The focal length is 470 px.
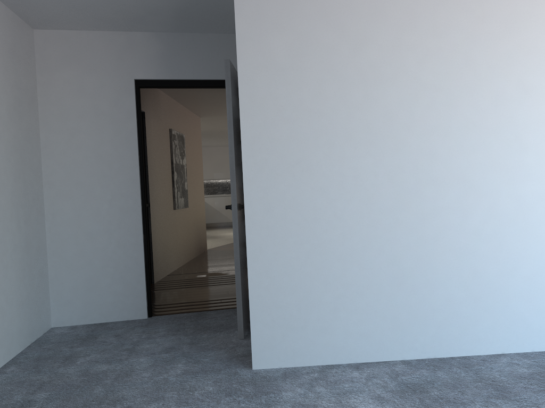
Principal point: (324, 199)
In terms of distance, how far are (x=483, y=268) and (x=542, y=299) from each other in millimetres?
423

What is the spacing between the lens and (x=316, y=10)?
9.16 feet

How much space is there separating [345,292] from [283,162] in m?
0.87

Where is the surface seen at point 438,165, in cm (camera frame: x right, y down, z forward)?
(70, -21, 285)

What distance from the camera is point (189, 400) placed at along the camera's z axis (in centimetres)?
243

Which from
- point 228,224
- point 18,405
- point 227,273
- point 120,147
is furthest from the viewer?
point 228,224

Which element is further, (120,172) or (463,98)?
(120,172)

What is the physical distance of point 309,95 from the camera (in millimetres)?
2802

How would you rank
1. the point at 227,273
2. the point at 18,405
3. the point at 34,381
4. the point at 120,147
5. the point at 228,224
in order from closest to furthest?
the point at 18,405
the point at 34,381
the point at 120,147
the point at 227,273
the point at 228,224

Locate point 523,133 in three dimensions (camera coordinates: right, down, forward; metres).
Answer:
(1.22, -0.40, 2.87)

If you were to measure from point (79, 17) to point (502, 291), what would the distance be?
3.70m

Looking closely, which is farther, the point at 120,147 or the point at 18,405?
the point at 120,147

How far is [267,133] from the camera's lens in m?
2.79

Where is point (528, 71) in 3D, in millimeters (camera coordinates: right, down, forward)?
(1252, -782, 2868)

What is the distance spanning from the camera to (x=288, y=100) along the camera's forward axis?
2795 millimetres

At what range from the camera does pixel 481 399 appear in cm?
231

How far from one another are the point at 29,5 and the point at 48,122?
936 mm

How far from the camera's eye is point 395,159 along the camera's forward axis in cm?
284

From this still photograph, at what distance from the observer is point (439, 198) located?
2.86 meters

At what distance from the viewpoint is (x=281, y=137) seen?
280 centimetres

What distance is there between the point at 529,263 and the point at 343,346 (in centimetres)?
126

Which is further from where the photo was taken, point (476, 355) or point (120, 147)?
point (120, 147)

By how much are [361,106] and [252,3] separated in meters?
0.89
